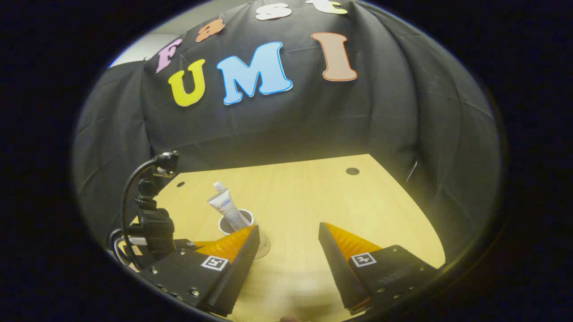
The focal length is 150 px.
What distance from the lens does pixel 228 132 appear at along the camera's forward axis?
2.284 feet

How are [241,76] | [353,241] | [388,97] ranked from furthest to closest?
[241,76], [388,97], [353,241]

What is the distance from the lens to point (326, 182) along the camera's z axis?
50.7 cm

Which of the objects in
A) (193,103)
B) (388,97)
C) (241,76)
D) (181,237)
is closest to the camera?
(181,237)

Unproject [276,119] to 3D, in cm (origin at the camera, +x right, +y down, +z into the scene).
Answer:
(-4.9, -23.3, 61.8)

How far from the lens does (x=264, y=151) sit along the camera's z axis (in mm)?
717

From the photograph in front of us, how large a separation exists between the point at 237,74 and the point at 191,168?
2.324 ft

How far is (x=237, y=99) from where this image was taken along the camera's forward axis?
0.600 m

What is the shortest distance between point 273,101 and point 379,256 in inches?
25.74

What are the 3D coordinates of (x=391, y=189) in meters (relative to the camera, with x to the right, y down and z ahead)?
(0.356, 0.094, 0.387)

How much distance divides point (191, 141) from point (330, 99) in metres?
0.817

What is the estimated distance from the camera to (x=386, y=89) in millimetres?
429

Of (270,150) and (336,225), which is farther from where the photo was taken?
(270,150)

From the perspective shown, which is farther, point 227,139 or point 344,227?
point 227,139

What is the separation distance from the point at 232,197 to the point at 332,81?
662 millimetres

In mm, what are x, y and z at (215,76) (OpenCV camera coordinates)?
(-379, -530, 542)

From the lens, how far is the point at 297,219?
369 mm

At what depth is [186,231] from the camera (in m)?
0.331

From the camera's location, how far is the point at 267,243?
294 millimetres

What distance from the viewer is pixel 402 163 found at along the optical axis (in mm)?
568

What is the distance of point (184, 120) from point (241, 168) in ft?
1.687

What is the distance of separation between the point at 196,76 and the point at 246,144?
577 millimetres

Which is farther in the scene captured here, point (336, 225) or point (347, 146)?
point (347, 146)
